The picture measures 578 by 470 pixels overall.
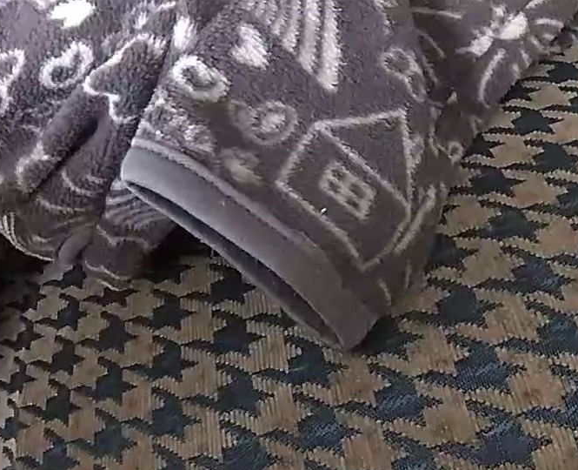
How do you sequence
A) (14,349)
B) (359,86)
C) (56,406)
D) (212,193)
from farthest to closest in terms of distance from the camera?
(14,349)
(56,406)
(359,86)
(212,193)

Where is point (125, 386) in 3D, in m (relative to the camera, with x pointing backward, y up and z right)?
(-0.213, -0.050, -0.056)

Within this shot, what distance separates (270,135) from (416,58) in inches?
2.51

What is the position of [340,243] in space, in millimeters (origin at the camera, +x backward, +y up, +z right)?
(-178, -2, 14)

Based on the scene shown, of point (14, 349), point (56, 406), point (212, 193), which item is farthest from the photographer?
point (14, 349)

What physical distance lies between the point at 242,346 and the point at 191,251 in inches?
1.99

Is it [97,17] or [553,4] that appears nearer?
[97,17]

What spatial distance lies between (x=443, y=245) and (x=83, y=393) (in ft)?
0.44

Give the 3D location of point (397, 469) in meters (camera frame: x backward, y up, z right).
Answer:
(-0.166, -0.063, 0.029)

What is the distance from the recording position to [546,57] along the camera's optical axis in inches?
9.95

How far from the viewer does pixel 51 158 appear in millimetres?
178

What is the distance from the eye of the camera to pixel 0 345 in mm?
258

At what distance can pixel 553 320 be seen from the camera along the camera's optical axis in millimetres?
179

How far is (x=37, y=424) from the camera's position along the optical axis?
21.9 centimetres

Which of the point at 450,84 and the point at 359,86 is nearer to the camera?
the point at 359,86

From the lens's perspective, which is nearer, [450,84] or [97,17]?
[97,17]

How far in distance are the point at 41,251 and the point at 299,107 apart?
106 millimetres

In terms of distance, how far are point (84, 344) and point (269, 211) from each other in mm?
107

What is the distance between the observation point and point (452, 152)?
23.0cm

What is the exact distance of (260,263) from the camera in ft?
0.58

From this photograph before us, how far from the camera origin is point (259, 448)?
18.2cm

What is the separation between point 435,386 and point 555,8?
0.16m

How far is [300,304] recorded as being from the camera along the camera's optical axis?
181 millimetres
